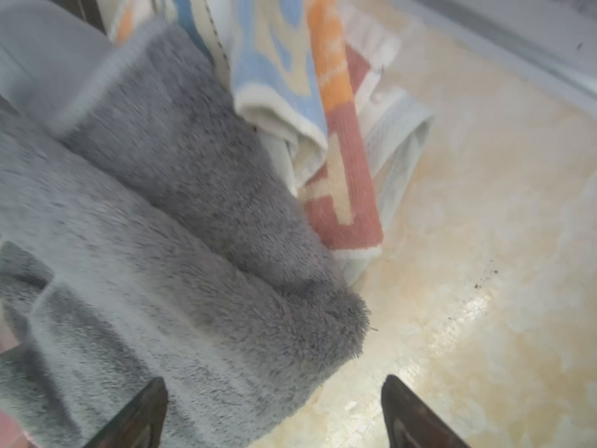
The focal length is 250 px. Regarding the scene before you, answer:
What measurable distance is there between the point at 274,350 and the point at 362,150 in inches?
3.80

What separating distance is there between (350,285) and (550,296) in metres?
0.103

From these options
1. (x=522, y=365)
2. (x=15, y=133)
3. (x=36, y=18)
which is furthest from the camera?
(x=522, y=365)

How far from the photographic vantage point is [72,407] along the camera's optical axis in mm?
142

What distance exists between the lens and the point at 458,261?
15.4 centimetres

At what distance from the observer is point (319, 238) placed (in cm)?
13.1

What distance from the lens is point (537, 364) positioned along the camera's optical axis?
0.484ft

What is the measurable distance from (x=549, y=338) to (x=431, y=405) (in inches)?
2.82

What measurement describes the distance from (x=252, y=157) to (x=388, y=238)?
9.6cm

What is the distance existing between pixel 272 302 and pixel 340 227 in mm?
50

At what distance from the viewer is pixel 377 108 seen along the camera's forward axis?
0.129 meters

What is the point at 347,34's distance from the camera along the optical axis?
0.141m

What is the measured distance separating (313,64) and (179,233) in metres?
0.098

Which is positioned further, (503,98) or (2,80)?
(503,98)

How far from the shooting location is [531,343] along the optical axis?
148 mm

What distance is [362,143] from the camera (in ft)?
0.414

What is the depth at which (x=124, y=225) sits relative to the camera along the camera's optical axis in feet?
0.311

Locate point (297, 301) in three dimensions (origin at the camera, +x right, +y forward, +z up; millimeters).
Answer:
(-1, 121, -35)

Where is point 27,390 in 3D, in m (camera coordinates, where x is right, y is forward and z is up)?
(-0.167, 0.135, -0.096)

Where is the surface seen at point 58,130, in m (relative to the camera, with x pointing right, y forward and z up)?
(-0.109, 0.105, 0.039)

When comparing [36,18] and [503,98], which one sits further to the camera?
[503,98]

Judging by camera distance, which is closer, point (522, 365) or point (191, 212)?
point (191, 212)

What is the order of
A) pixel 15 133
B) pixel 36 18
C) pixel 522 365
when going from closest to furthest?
pixel 15 133 → pixel 36 18 → pixel 522 365
